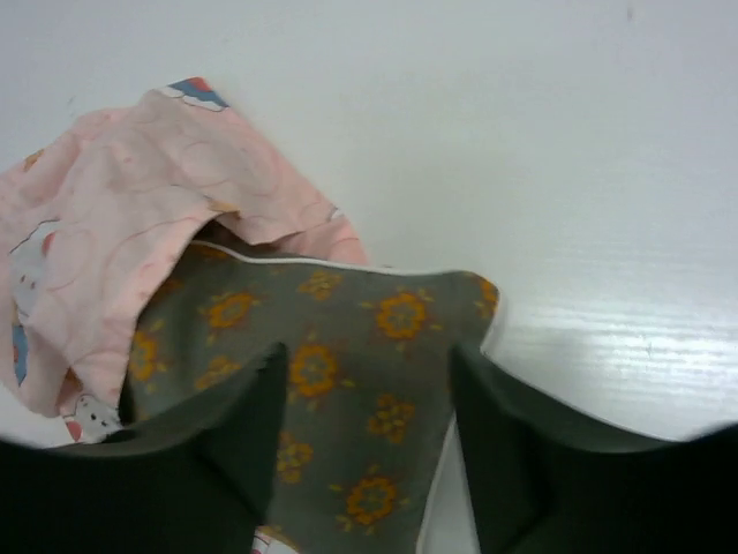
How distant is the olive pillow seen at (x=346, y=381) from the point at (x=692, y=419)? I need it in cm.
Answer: I'd say 16.3 cm.
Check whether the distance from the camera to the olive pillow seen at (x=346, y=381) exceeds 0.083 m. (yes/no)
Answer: Yes.
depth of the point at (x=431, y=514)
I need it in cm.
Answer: 24.6 cm from the camera.
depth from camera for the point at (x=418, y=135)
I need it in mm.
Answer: Roughly 285 mm from the viewpoint.
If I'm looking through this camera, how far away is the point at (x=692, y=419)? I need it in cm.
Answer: The camera is 21.0 cm from the point at (x=692, y=419).
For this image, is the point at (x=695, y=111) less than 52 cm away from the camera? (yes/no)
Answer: Yes.
